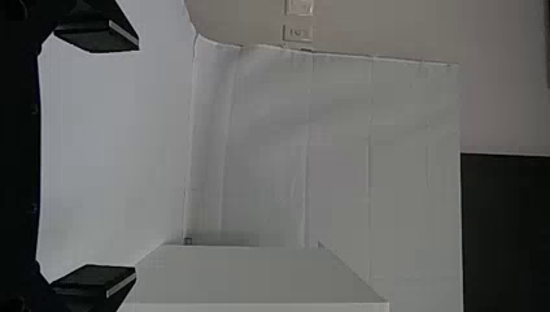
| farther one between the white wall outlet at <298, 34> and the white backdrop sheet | the white wall outlet |
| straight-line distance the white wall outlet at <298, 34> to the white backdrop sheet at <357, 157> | 57.2 centimetres |
